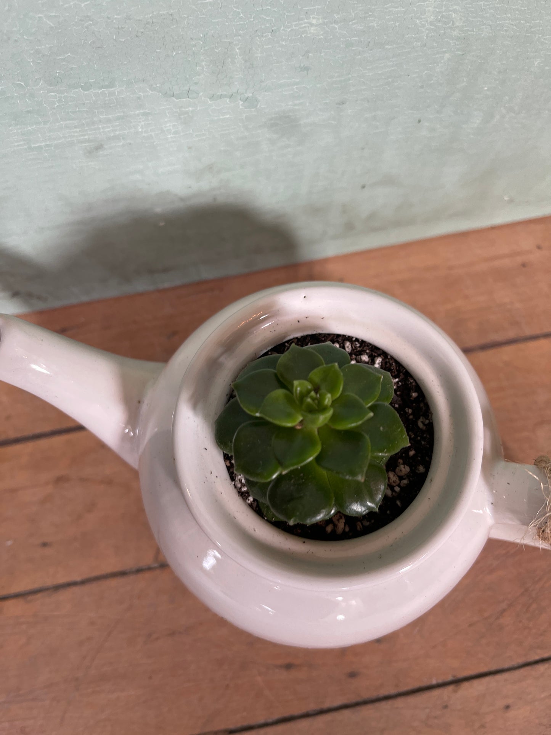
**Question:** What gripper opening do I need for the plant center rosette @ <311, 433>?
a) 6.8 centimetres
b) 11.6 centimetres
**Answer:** a) 6.8 centimetres

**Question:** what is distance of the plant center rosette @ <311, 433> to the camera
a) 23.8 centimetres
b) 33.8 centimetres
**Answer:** a) 23.8 centimetres

